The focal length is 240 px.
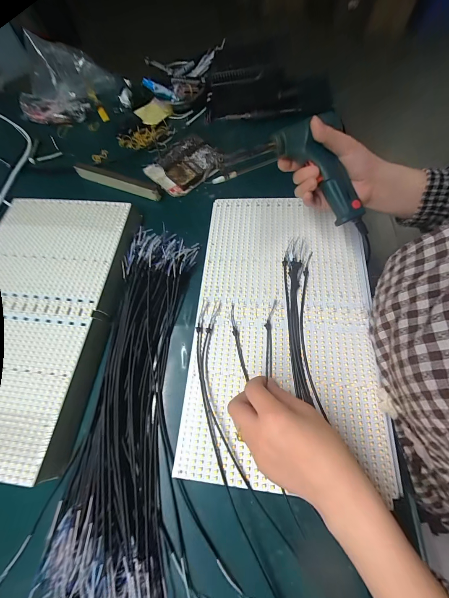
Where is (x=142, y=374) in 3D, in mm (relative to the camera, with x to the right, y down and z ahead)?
(-116, 106, 338)

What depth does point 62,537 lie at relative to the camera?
0.27 metres

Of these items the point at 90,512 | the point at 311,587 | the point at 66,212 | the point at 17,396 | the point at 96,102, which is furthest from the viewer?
the point at 96,102

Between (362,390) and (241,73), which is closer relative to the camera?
(362,390)

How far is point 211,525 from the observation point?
27.4 centimetres

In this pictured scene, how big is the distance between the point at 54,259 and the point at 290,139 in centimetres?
39.4

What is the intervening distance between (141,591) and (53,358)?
0.28m

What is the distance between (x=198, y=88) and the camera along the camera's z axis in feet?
1.77

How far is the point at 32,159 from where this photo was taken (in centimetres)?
53.8

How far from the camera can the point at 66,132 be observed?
0.57 metres

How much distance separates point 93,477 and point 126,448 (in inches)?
1.80

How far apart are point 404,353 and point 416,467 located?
0.652 ft

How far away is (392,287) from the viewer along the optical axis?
244mm

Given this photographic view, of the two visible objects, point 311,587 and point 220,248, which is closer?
point 311,587

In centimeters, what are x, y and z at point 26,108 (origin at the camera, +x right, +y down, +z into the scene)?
(-48.3, -46.4, 58.9)

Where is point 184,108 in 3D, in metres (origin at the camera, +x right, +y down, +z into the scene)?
(-0.095, -0.447, 0.566)

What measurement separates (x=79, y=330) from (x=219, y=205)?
30.7 cm

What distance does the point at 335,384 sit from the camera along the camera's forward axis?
0.30 metres

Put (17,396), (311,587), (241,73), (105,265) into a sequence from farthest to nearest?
(241,73) → (105,265) → (17,396) → (311,587)

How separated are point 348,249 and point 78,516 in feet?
1.63

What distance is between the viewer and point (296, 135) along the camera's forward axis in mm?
300

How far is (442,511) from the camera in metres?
0.29

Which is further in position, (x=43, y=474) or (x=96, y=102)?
(x=96, y=102)
